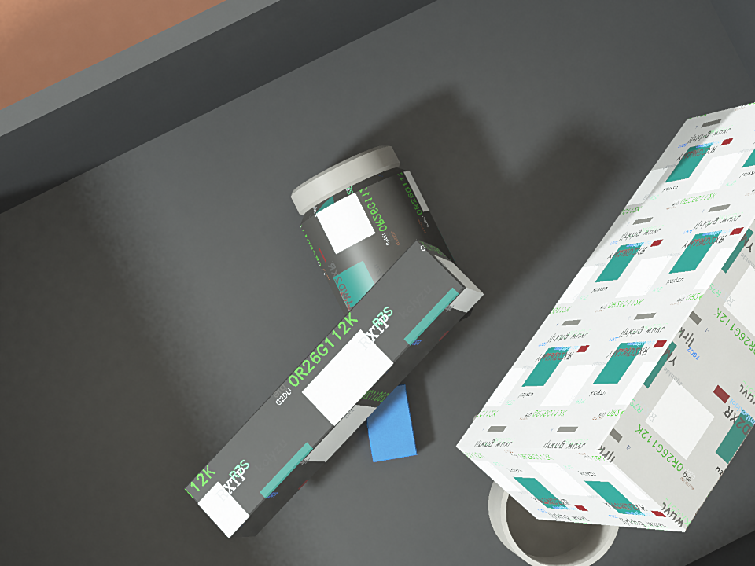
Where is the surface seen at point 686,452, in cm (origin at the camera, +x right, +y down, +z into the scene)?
(14.6, 8.0, 95.0)

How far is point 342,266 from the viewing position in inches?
45.91

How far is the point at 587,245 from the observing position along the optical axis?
4.044 feet

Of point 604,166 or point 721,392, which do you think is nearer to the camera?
point 721,392

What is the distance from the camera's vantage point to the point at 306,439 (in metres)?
1.12

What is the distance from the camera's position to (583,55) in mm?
1240

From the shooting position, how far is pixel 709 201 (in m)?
1.03

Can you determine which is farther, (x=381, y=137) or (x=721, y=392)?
(x=381, y=137)

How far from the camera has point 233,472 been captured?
3.719 ft

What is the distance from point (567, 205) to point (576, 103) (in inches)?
2.49

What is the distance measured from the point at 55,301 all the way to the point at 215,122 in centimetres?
14.6

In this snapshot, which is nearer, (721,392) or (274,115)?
(721,392)

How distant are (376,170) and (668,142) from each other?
0.635 feet

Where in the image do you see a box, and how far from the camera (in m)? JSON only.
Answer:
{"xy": [333, 390], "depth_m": 1.121}

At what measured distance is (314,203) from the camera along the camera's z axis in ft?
3.85

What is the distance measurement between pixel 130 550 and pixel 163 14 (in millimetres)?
327

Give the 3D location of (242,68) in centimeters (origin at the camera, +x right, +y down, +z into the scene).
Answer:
(-7.7, -12.2, 114.9)

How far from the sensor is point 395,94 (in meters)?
1.24
